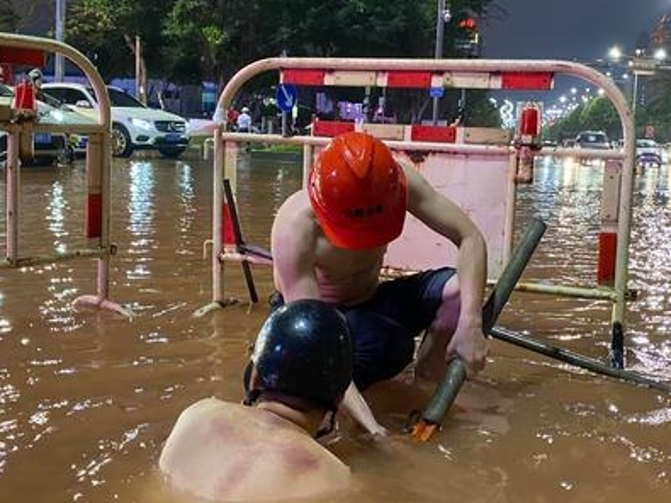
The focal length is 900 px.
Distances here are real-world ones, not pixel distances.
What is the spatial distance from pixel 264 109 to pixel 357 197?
3349 centimetres

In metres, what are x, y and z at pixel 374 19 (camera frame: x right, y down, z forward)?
(1.32, -7.81, 30.02)

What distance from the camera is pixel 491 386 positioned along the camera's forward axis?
13.5 feet

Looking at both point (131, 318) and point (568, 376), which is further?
point (131, 318)

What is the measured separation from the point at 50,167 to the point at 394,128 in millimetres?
12945

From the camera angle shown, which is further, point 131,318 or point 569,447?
point 131,318

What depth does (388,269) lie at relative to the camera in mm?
5034

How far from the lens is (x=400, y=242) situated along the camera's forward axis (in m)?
4.99

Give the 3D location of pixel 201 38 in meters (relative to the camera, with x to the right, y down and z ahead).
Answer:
(-4.37, -6.97, 29.51)

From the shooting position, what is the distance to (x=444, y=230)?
3474 mm

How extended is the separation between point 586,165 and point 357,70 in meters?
27.1

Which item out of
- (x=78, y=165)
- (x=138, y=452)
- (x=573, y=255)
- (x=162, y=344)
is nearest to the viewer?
(x=138, y=452)

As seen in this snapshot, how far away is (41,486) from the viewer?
115 inches

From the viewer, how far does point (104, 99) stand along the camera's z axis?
206 inches

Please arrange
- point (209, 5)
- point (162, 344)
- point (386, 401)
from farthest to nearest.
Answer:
point (209, 5)
point (162, 344)
point (386, 401)

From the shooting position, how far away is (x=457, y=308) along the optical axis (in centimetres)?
366

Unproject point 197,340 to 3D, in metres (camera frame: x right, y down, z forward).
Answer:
(-0.73, 0.47, 4.82)

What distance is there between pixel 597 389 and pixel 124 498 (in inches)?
87.5

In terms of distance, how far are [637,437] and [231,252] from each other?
283 centimetres

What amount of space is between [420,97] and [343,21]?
23.7ft

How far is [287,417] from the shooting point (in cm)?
263

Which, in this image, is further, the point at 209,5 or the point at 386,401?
the point at 209,5

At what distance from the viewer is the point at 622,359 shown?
173 inches
